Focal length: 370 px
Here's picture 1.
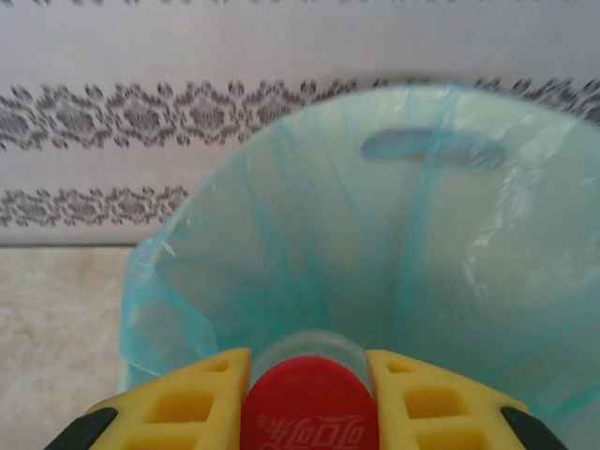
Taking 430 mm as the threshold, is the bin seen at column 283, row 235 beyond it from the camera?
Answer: No
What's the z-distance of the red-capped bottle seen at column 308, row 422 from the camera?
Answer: 74 mm
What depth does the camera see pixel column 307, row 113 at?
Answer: 192 mm
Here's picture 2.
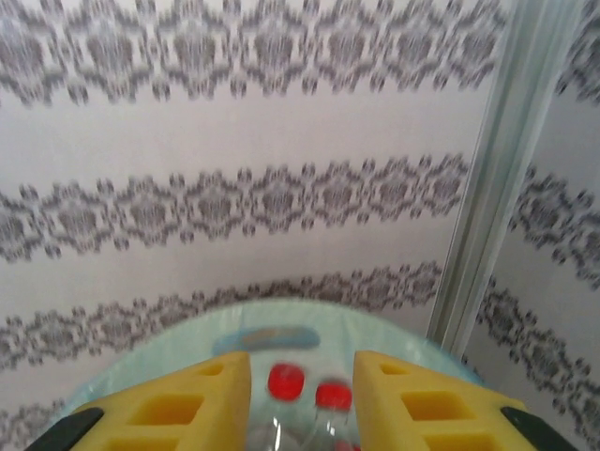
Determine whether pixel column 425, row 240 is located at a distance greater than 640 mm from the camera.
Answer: No
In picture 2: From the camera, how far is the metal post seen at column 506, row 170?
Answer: 356 mm
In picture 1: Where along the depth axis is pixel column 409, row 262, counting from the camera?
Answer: 277 mm
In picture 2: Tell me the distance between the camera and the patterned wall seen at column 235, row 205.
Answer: 350 mm
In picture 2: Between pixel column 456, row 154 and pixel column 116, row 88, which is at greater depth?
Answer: Pixel column 456, row 154
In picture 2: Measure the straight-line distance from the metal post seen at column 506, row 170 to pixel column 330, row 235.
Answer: 184 mm
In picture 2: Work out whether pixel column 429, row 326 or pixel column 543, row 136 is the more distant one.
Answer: Pixel column 429, row 326
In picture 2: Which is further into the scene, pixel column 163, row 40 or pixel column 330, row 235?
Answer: Pixel column 330, row 235
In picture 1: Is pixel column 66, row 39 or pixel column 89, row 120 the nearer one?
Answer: Pixel column 66, row 39
